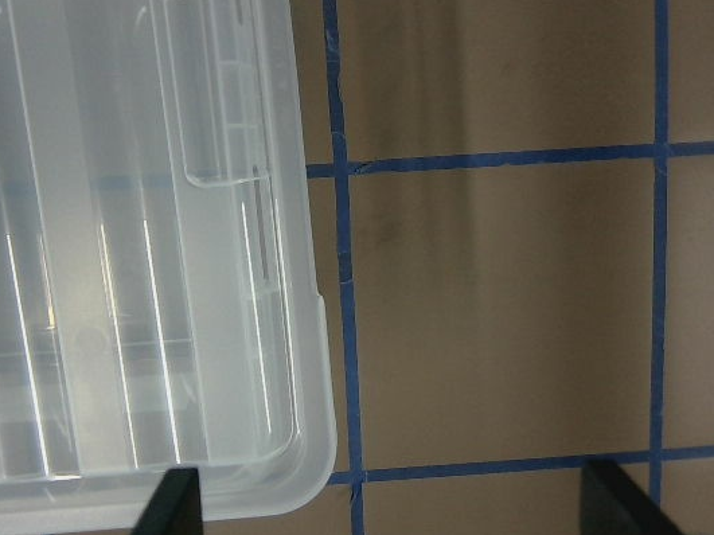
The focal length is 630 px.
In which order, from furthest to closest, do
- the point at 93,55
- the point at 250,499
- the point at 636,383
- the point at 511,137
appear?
the point at 636,383 > the point at 511,137 > the point at 93,55 > the point at 250,499

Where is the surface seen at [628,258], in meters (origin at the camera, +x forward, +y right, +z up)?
(0.474, 0.203, 0.007)

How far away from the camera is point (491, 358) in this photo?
18.95 inches

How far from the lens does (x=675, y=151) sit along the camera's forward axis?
18.19 inches

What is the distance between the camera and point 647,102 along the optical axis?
1.493 ft

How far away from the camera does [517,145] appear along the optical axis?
1.495 feet

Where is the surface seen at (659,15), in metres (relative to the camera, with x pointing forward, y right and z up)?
(0.445, 0.215, 0.179)

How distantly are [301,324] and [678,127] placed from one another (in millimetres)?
333

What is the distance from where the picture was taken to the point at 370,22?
0.436 meters

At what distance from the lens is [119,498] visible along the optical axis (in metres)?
0.348

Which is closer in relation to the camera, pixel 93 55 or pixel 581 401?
pixel 93 55

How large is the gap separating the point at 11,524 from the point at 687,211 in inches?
19.03

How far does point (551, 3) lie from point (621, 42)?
0.190ft

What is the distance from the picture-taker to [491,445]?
0.493 metres

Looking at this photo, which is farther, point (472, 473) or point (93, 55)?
point (472, 473)

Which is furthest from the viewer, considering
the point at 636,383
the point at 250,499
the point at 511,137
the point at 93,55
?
the point at 636,383

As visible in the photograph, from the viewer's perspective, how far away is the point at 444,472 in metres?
0.495

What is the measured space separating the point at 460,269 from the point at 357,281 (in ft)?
0.255

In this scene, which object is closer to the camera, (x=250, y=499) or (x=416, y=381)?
(x=250, y=499)

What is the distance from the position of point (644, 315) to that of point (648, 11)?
0.222 meters

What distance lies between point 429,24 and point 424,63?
27 mm

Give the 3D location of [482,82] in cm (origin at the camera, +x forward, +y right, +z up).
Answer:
(44.7, 8.9, 13.2)

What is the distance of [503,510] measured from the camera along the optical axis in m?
0.503
